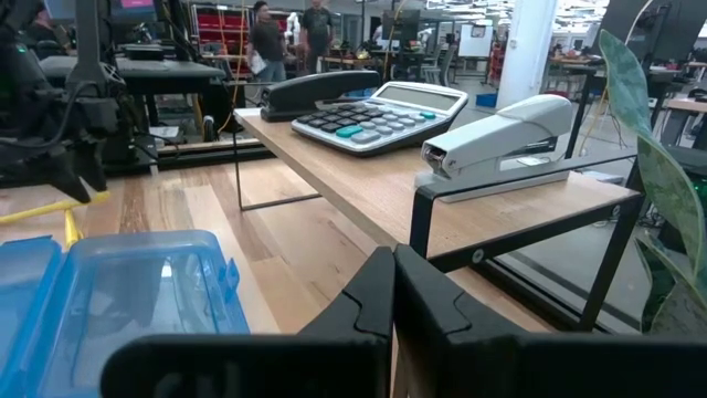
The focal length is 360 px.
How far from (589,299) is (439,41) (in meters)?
3.501

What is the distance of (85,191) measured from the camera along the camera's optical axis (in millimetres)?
493

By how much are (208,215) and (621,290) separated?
525 mm

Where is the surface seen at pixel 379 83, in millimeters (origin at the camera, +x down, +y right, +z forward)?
(-172, 32, 529)

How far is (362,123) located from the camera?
35.6cm

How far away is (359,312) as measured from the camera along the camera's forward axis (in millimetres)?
66

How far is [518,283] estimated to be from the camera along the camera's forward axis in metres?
0.376

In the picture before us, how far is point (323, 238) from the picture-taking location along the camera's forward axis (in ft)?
1.493

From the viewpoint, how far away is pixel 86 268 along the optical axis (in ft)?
1.219

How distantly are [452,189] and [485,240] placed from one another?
0.035 m

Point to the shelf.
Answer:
[503,205]

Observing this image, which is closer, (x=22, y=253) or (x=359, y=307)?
(x=359, y=307)

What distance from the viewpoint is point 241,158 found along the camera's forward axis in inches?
30.87

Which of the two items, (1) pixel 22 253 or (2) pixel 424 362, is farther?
(1) pixel 22 253

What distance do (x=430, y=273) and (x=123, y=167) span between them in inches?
29.72

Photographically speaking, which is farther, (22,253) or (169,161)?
(169,161)

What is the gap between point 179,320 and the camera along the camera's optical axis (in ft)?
1.031

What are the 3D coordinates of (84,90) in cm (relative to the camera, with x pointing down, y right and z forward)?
(-14.7, -36.3, 47.3)
